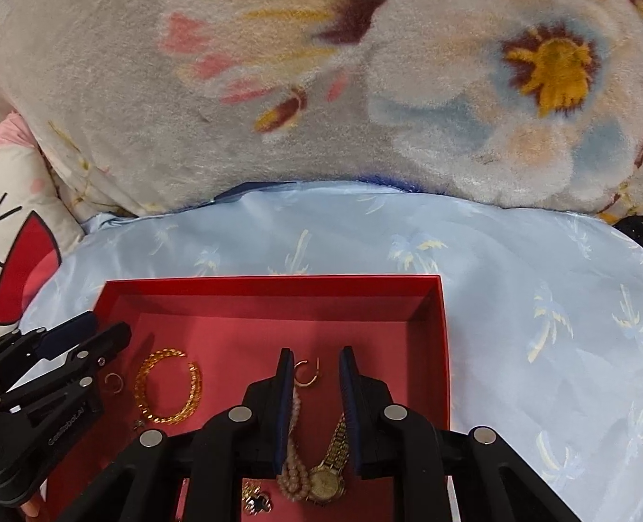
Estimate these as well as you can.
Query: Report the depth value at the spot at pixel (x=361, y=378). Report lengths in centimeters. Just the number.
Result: 9
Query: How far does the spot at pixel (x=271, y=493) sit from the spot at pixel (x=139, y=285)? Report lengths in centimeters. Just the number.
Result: 17
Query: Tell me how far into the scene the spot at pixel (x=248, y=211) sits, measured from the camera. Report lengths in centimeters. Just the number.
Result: 26
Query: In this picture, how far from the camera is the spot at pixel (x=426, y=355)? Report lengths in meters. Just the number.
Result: 0.16
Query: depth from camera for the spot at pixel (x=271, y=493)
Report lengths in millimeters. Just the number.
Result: 124
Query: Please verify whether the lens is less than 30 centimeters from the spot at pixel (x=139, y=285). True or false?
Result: true
